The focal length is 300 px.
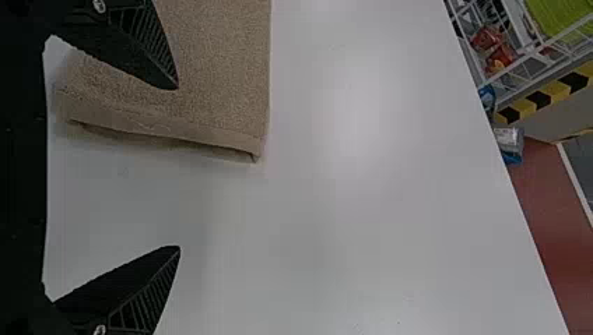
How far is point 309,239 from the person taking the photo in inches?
10.94

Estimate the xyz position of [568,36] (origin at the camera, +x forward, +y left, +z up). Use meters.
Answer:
(1.333, -1.181, 0.573)

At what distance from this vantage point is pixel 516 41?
70.15 inches

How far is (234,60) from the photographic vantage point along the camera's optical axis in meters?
0.306

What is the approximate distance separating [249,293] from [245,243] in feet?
0.128

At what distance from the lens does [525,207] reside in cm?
199.2

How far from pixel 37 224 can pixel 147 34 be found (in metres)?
0.102

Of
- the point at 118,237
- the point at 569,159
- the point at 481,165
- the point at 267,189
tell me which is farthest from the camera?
the point at 569,159

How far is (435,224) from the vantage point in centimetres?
35.8

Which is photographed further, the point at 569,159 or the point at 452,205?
the point at 569,159

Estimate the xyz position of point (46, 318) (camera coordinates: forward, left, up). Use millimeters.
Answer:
(93, 79, -47)

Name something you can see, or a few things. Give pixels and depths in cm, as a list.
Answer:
- towel [216,77]: 28.8 cm

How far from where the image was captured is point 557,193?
7.382 ft

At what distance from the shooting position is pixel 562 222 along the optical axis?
2.127 meters

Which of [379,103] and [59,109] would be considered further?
[379,103]

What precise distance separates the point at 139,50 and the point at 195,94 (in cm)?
12.1

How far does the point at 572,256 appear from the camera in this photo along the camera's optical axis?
6.603 ft

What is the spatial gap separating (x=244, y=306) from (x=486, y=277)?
29.5cm
